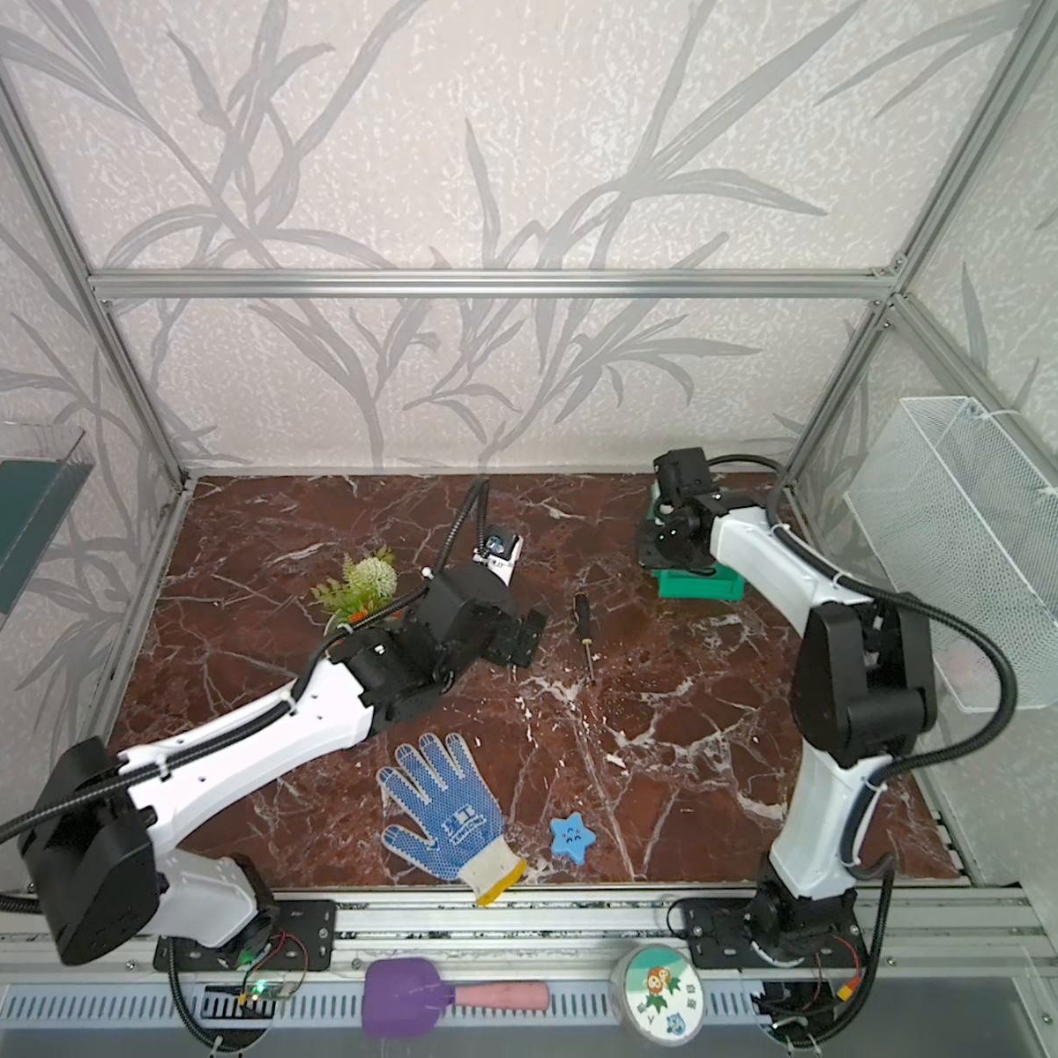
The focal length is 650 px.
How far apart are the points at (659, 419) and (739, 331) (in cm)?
20.1
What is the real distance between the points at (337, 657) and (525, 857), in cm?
43.9
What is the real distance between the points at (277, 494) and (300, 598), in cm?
24.6
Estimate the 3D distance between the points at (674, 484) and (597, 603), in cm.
31.5
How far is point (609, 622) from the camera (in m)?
1.03
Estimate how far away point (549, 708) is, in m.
0.94
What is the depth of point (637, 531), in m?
0.91
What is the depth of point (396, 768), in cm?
87.7
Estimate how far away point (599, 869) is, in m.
0.80
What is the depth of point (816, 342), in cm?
107.5
